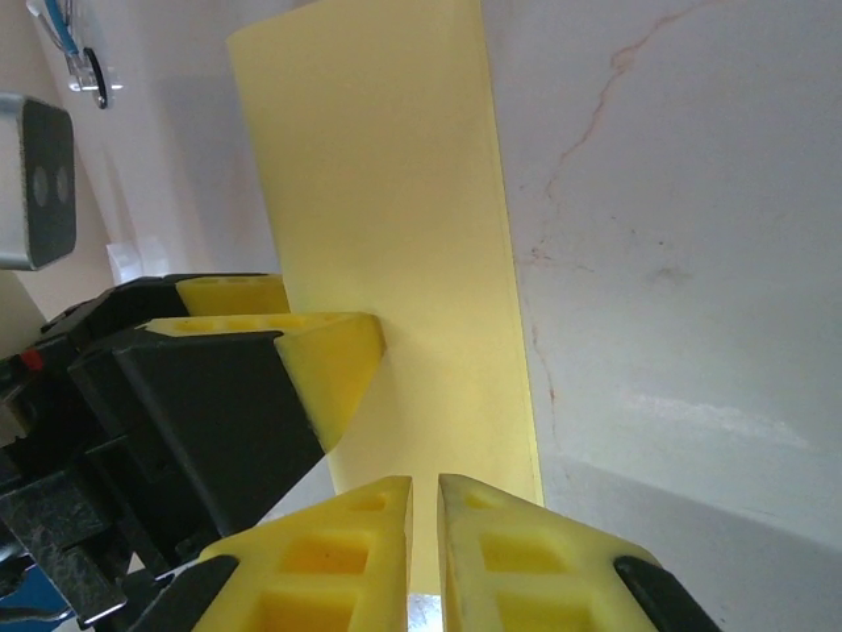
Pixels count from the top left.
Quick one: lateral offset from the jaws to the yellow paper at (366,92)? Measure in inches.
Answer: Around 0.7 inches left.
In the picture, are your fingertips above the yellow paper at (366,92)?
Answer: No.
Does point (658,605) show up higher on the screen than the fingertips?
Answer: No.
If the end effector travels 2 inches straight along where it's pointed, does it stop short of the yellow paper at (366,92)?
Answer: yes
